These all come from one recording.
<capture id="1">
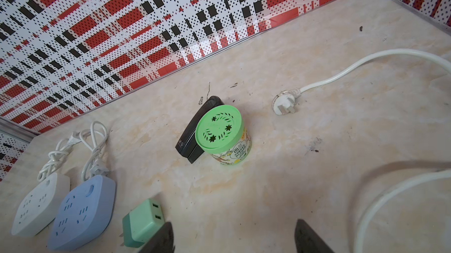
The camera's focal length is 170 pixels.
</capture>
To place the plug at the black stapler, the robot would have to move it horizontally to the left in the image.
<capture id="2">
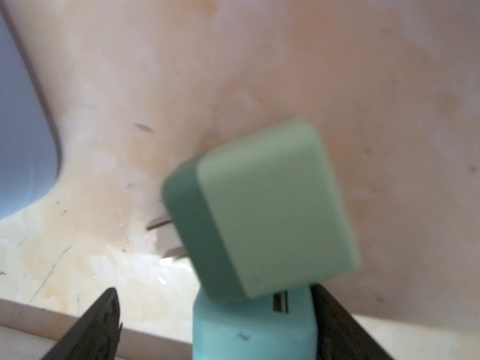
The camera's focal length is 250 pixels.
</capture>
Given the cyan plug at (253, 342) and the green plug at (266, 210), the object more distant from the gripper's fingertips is the green plug.
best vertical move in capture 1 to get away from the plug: down
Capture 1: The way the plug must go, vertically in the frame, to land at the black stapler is down.
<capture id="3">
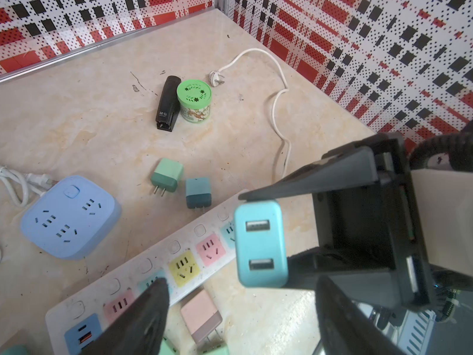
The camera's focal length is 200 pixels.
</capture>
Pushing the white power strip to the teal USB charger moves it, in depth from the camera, closer
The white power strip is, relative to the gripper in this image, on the left.
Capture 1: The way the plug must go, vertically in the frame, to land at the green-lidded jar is down.
